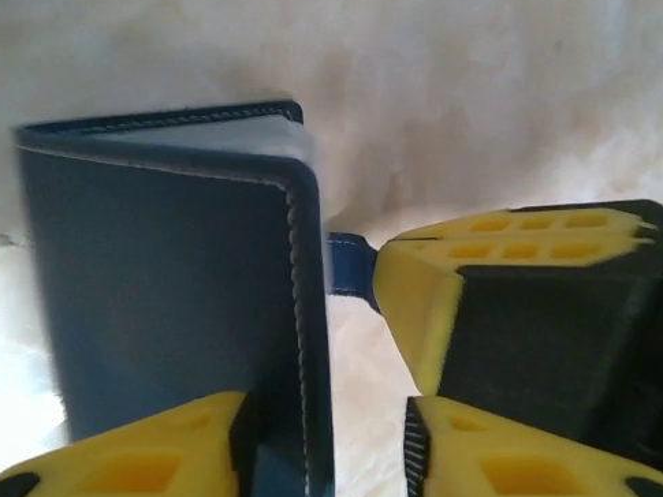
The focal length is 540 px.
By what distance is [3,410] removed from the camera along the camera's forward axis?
5.49 inches

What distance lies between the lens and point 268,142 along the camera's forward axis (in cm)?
14.8

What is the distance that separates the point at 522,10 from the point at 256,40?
10.9 centimetres

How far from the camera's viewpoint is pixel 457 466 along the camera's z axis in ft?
0.224

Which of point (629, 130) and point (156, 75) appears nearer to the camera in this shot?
point (156, 75)

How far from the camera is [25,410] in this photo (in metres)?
0.142

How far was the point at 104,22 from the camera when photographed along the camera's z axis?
0.129 meters

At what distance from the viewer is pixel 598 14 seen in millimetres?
218

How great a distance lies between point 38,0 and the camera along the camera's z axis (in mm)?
122

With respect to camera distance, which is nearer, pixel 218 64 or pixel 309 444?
pixel 309 444

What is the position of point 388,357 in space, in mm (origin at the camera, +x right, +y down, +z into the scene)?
(21, 40, 202)

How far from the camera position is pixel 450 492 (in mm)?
69

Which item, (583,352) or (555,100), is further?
(555,100)

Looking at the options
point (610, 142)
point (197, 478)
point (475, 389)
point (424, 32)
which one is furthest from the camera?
point (610, 142)

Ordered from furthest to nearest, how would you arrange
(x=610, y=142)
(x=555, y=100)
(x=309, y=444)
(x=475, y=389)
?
(x=610, y=142)
(x=555, y=100)
(x=475, y=389)
(x=309, y=444)

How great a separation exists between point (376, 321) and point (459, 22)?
0.110m

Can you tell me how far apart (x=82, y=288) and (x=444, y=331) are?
0.274 ft

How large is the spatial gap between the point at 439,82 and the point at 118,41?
0.347ft

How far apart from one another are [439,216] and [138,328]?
0.399ft

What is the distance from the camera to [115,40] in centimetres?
13.2

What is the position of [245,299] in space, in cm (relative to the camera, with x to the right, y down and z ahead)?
(-1.4, 0.9, 9.1)

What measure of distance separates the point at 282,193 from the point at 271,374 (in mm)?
32

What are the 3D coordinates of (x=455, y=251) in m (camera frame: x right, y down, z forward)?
(0.030, 0.001, 0.132)
